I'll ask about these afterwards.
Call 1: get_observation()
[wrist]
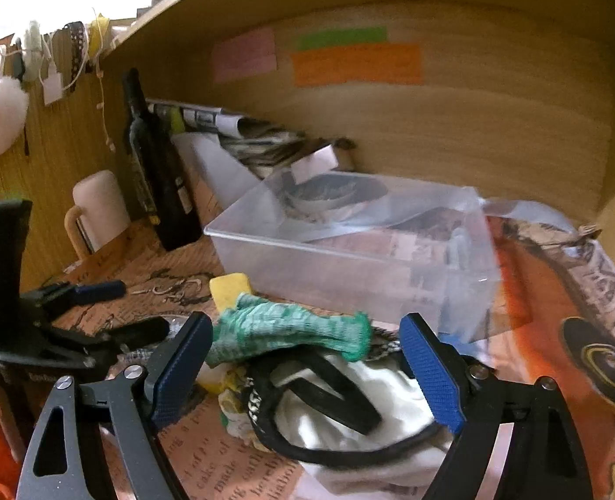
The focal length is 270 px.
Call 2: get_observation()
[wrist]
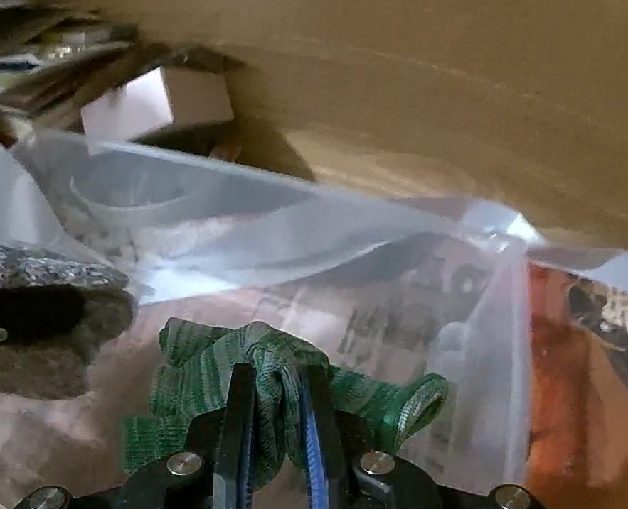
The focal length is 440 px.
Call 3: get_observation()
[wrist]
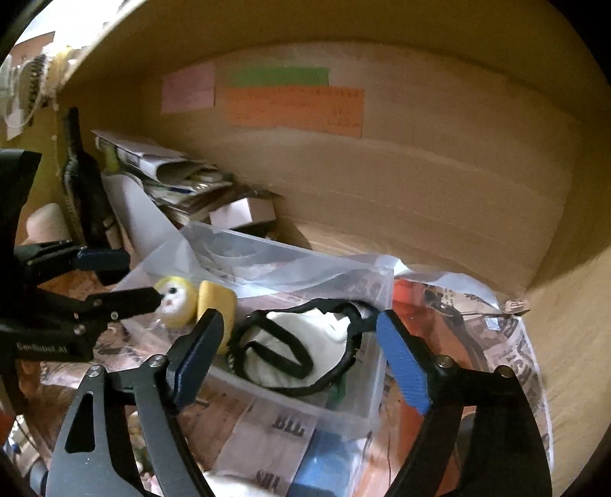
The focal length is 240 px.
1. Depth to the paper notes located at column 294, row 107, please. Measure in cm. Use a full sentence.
Looking through the camera, the paper notes located at column 294, row 107 are about 27.2 centimetres away.
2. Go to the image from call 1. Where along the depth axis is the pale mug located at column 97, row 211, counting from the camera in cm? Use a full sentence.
Relative to the camera, the pale mug located at column 97, row 211 sits at a depth of 31.5 centimetres.
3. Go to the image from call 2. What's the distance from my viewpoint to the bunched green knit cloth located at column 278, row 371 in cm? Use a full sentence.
Relative to the camera, the bunched green knit cloth located at column 278, row 371 sits at a depth of 11.5 centimetres.
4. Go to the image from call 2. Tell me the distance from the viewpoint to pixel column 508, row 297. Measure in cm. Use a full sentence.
Pixel column 508, row 297 lies at roughly 15.3 centimetres from the camera.
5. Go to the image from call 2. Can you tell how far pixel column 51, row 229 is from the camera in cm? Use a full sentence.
The camera depth at pixel column 51, row 229 is 24.0 centimetres.
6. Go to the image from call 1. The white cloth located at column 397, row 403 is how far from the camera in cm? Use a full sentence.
The camera sees the white cloth located at column 397, row 403 at a depth of 13.0 centimetres.
